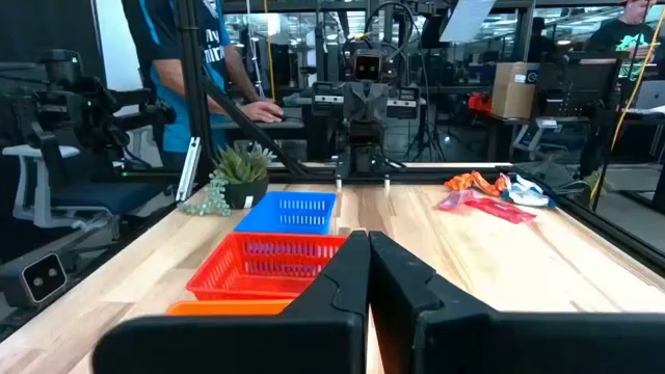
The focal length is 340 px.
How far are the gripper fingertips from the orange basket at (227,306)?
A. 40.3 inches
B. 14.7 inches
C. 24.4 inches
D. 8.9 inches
D

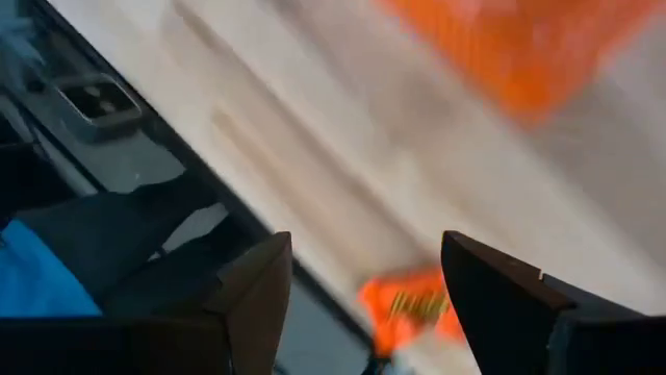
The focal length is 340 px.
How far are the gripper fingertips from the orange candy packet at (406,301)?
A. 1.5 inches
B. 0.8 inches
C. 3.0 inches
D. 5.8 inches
D

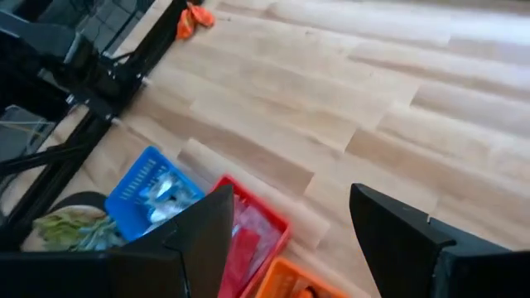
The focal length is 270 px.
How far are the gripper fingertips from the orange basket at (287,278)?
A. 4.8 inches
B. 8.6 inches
B

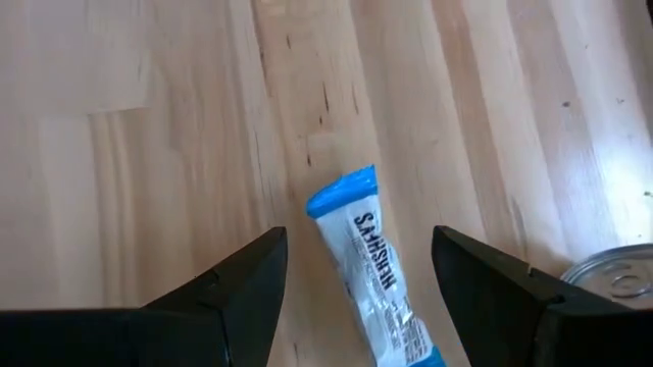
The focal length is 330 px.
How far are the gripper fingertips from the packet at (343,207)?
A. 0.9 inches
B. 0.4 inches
A

